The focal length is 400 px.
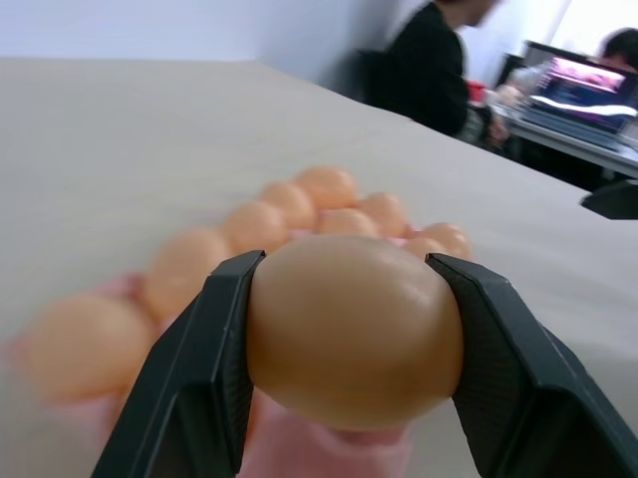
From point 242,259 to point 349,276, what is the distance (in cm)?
2.8

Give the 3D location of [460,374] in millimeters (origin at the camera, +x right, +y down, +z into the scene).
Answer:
(29, 27, 79)

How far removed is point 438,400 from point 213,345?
0.154 feet

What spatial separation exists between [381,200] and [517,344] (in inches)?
8.32

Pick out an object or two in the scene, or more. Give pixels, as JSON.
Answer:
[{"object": "lit screen", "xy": [594, 84]}, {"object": "person", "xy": [429, 60]}]

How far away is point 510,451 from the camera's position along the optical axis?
0.064m

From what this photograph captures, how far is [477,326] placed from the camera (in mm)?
74

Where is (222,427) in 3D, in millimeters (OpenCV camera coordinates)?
(-16, 30, 63)

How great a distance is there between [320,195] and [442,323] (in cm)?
20.0

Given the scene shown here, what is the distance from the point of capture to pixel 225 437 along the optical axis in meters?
0.064

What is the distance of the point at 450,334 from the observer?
78 mm

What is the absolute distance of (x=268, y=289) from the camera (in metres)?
0.080

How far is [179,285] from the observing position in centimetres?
15.9

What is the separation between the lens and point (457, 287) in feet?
0.274

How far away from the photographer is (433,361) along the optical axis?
75 mm
